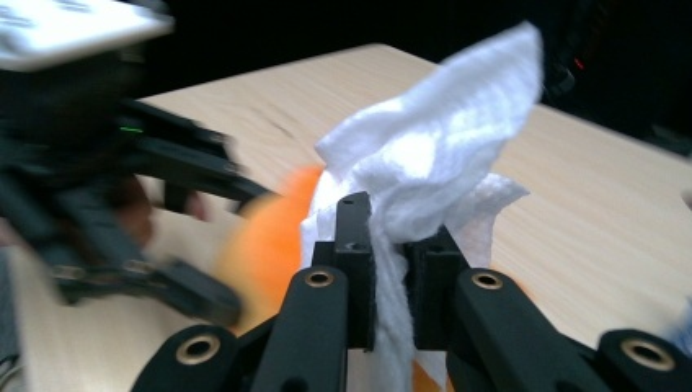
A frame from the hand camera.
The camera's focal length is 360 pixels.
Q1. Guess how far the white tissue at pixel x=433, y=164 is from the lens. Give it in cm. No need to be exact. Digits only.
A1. 8

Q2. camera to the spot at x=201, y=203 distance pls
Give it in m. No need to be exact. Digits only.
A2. 0.22

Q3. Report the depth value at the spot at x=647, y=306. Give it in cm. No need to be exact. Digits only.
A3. 25

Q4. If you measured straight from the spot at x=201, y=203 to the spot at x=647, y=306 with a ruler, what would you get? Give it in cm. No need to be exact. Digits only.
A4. 31

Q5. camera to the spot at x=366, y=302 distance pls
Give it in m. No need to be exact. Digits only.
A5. 0.08

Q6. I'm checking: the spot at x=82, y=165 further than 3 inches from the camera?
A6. Yes.

